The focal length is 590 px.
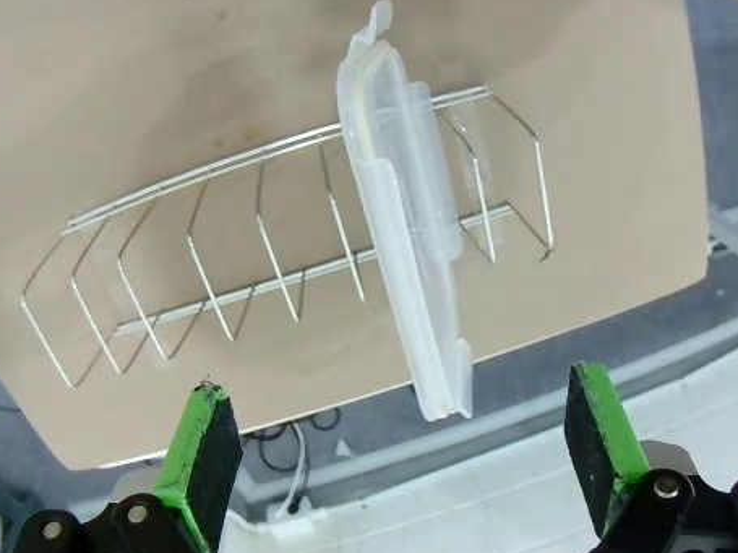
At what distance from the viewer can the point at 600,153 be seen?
0.390 meters

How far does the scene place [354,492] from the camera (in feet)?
5.342

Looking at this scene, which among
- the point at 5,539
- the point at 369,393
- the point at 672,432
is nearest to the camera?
the point at 369,393

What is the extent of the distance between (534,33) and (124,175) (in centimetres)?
28.5

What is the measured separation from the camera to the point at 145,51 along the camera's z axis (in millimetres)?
334

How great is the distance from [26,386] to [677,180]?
0.551 m

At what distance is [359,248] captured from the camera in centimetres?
40.6

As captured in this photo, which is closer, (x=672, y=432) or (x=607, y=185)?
(x=607, y=185)

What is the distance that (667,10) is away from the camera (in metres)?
0.346

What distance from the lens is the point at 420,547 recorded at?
1.408 metres

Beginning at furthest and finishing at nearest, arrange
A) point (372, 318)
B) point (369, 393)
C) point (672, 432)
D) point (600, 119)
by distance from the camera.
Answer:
1. point (672, 432)
2. point (369, 393)
3. point (372, 318)
4. point (600, 119)

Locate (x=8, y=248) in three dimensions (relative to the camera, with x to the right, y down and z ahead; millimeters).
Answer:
(-267, -18, 382)

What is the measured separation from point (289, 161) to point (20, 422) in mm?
1627

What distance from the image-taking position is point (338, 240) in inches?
15.85

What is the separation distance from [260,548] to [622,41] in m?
1.585

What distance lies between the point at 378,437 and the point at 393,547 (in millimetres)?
324

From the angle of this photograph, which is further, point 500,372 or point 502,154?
point 500,372

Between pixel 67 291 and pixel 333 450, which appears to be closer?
pixel 67 291

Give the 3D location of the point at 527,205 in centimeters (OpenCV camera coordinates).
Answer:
(11.1, -5.0, 40.3)

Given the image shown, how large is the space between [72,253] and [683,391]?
5.369 feet

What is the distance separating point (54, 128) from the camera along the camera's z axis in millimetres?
348

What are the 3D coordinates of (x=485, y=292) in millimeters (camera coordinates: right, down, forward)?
(86, 12, 431)

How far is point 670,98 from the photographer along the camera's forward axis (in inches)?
14.79
